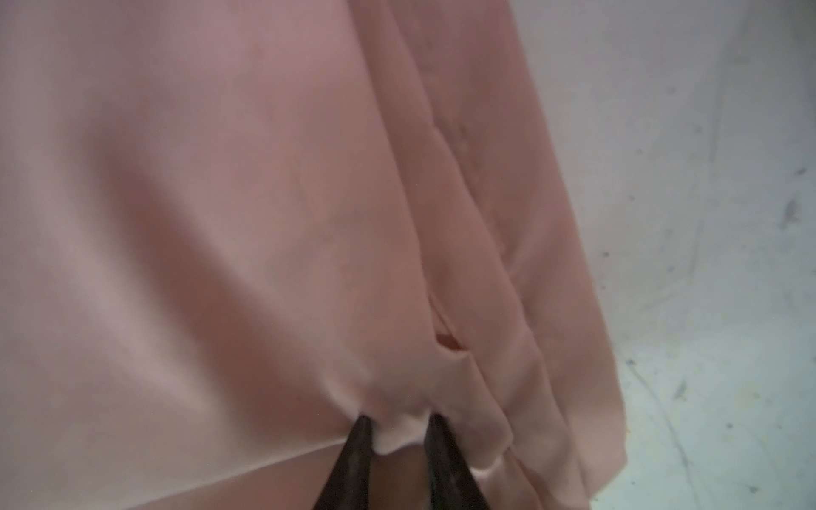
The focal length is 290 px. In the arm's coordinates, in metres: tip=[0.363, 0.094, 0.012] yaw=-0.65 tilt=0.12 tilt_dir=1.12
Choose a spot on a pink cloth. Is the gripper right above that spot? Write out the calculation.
Pink cloth: pixel (290, 247)
Spot straight below the gripper: (397, 433)
Gap right in the image ~ -0.028 m
Gap up in the image ~ 0.059 m
Image right, in the arm's axes = (cos(yaw), sin(yaw)) = (cos(-0.65), sin(-0.65)) = (0.796, -0.605)
Image up, in the arm's axes = (-sin(yaw), cos(yaw)) = (0.605, 0.796)
Move = gap right * image right + gap up * image up = -0.028 * (0.796, -0.605) + 0.059 * (0.605, 0.796) = (0.013, 0.064) m
Target = tip + move = (0.363, 0.094) + (0.013, 0.064) = (0.376, 0.158) m
Length of the move = sqrt(0.013**2 + 0.064**2) = 0.065 m
Lined up (within 0.02 m)? 0.065 >= 0.02, so no
